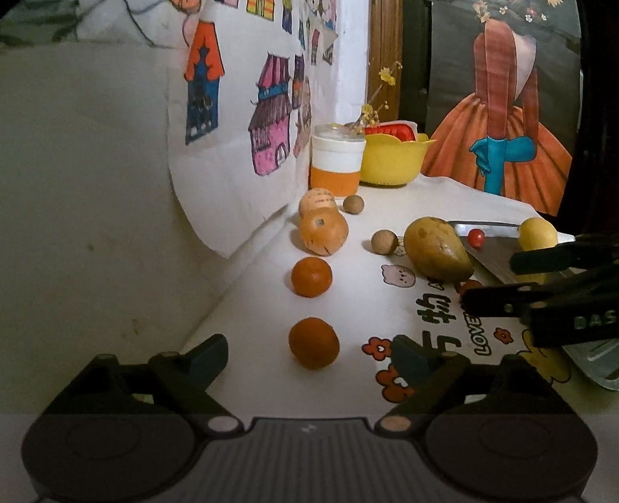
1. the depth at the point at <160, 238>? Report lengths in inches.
5.7 in or so.
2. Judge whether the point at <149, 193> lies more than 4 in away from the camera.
Yes.
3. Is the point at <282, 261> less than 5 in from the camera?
No.
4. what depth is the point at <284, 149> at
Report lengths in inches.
Estimated at 11.2 in.
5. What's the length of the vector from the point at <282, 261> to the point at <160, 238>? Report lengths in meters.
Straight line: 0.139 m.
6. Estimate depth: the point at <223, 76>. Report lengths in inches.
Maybe 6.5 in.
